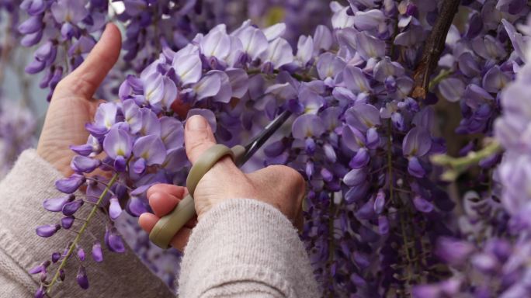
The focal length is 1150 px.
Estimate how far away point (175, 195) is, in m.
0.864
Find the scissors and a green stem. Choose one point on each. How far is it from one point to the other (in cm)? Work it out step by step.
Scissors: at (200, 171), depth ~ 83.4 cm
Green stem: at (80, 232), depth ~ 85.5 cm
Difference across the image ~ 10.2 cm
Depth difference = 85.5 - 83.4 = 2.1 cm
Distance = sqrt(difference across the image**2 + depth difference**2) = sqrt(10.2**2 + 2.1**2) = 10.4 cm
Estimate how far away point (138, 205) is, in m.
0.870
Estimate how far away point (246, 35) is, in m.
0.949
